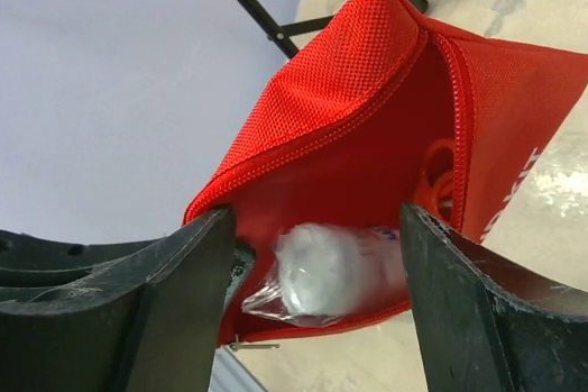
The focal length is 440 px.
Q: gripper to the red pouch: go left or go right?
A: Right
Q: what's the side-to-side gap from the fingers to the small packet
A: Right: 6 millimeters
Q: Tell me how much farther the gripper must advance to line up with the red pouch.
A: Approximately 10 millimeters
